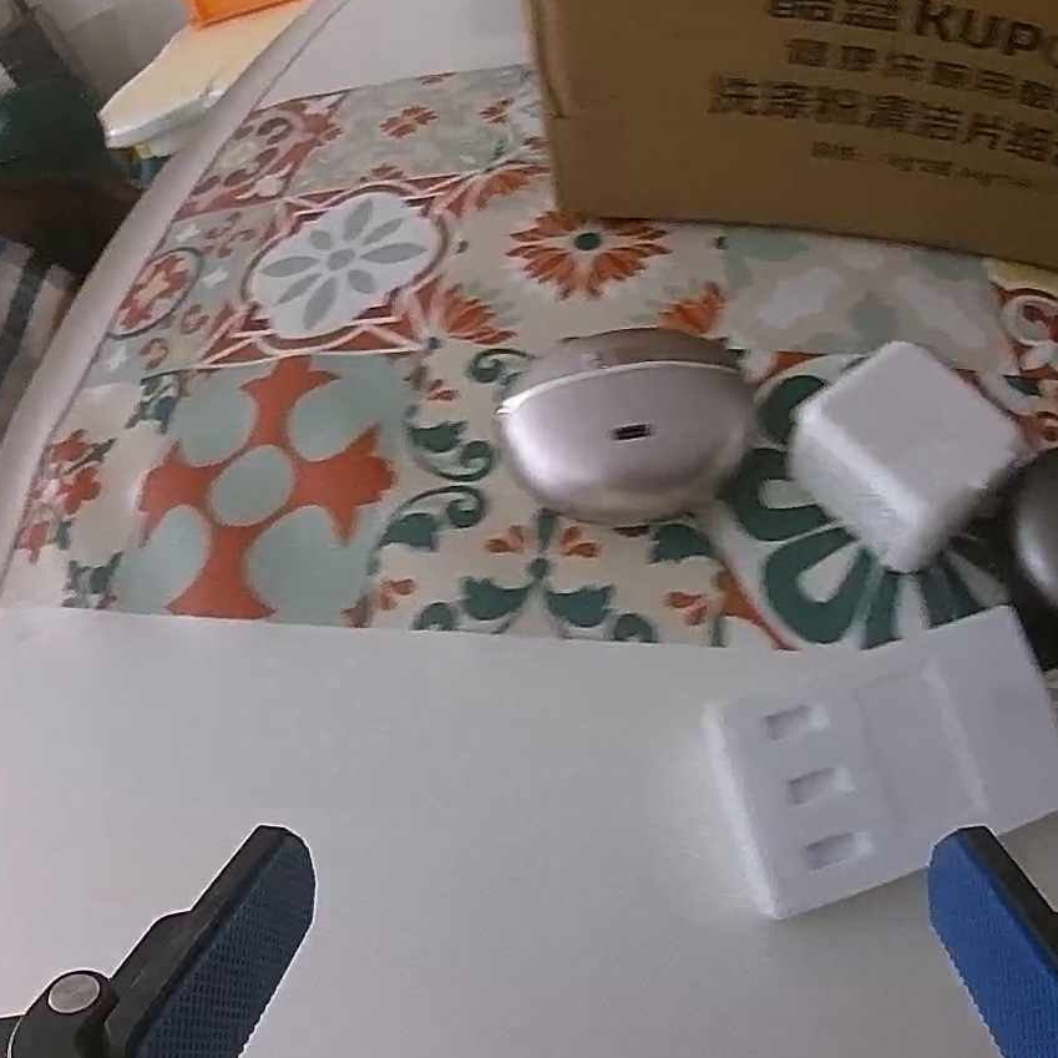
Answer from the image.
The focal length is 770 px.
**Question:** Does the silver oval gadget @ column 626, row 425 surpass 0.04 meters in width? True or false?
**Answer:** True.

